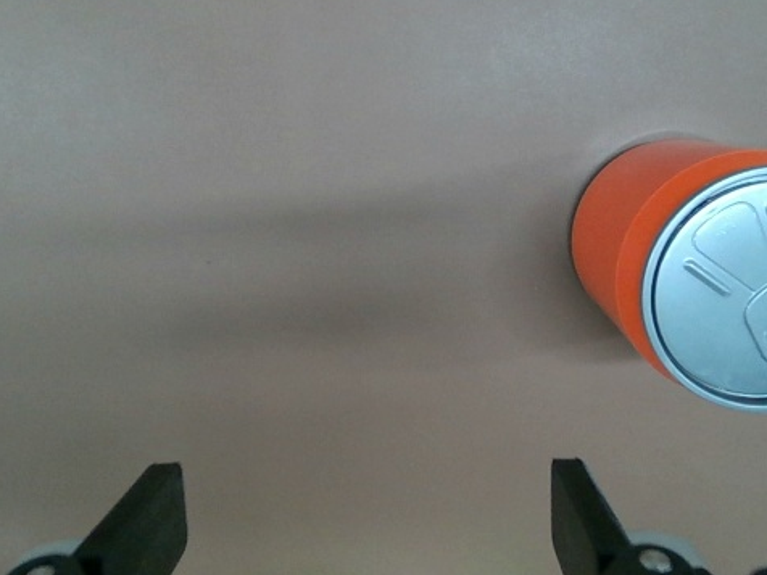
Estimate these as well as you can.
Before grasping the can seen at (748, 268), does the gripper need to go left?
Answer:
nope
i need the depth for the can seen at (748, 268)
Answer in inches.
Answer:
15.6 inches
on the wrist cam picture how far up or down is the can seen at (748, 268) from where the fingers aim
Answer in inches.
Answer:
0.6 inches up
